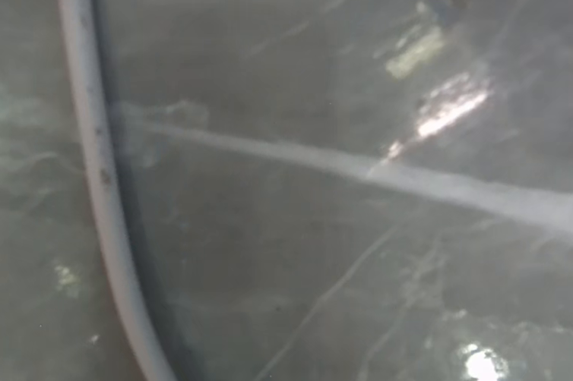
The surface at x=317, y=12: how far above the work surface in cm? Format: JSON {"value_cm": 0.0}
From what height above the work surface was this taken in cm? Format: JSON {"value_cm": 7.6}
